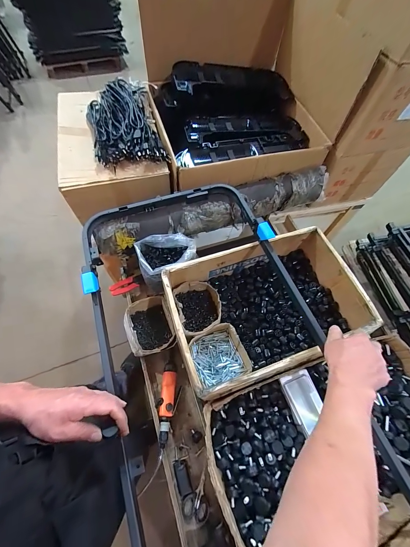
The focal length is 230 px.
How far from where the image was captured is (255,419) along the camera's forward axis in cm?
59.3

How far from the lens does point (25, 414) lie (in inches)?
14.09

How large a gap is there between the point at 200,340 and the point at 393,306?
1.36 meters

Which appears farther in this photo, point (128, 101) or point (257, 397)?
point (128, 101)

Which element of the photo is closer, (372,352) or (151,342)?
(372,352)

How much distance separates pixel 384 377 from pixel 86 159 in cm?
97.4

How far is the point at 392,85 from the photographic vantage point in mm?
641

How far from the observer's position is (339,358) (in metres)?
0.39

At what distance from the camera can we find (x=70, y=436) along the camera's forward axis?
37.0 cm

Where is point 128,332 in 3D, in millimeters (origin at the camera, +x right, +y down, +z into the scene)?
(-227, 174, 690)

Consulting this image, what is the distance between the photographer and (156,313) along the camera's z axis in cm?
78.9

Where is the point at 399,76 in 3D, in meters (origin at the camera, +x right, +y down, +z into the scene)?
(0.521, -0.525, 0.624)

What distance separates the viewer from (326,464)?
259 millimetres

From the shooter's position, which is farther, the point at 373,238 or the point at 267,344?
the point at 373,238

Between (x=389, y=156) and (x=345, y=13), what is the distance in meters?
0.47

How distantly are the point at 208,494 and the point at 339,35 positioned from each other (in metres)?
1.42

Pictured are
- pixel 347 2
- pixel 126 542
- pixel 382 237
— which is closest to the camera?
pixel 126 542

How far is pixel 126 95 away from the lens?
80.2 centimetres

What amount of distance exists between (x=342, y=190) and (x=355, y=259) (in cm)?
80.4

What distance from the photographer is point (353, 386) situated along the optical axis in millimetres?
349

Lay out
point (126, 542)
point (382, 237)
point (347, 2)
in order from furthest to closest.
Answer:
point (382, 237), point (347, 2), point (126, 542)

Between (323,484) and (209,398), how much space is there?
1.002ft

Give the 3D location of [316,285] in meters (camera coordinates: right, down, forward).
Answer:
(0.379, 0.040, 0.789)
